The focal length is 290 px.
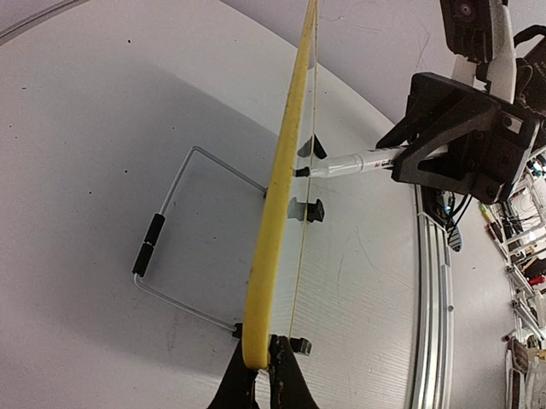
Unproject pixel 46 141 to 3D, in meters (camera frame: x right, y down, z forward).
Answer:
(-0.215, -0.057, 0.225)

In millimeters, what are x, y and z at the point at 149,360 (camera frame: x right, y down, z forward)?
(-92, 127, 193)

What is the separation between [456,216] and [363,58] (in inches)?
16.89

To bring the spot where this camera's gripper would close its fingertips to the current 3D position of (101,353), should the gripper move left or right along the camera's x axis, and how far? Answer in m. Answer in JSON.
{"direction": "left", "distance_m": 0.126}

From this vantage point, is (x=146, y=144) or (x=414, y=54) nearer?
(x=146, y=144)

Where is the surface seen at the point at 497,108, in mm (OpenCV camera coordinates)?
(141, -55, 131)

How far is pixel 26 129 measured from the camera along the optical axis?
217 mm

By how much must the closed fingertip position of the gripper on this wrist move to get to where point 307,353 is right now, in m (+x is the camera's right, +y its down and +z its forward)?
(0.040, 0.096, 0.158)

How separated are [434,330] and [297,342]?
264 mm

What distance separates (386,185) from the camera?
484 millimetres

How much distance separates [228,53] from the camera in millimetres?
438

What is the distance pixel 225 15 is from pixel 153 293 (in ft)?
1.762

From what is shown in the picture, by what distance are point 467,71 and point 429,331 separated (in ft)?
1.191

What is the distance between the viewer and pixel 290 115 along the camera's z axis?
0.306ft

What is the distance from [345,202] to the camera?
1.314 feet

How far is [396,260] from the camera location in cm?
40.2

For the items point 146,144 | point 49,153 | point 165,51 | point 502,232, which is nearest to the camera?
point 49,153

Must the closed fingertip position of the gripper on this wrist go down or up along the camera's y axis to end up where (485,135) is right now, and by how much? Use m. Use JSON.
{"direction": "up", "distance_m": 0.093}

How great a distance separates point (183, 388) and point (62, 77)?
0.348 metres

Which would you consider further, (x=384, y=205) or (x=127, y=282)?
(x=384, y=205)

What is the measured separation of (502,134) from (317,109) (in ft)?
1.204

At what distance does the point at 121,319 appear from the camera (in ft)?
0.646

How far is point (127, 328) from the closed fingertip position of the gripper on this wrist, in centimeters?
15.8

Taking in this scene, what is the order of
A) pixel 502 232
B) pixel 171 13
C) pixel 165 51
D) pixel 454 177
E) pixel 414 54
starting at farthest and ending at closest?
1. pixel 502 232
2. pixel 414 54
3. pixel 171 13
4. pixel 165 51
5. pixel 454 177

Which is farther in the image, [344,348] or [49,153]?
[344,348]

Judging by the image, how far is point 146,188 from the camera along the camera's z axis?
26.1 cm

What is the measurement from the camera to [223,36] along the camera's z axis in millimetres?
460
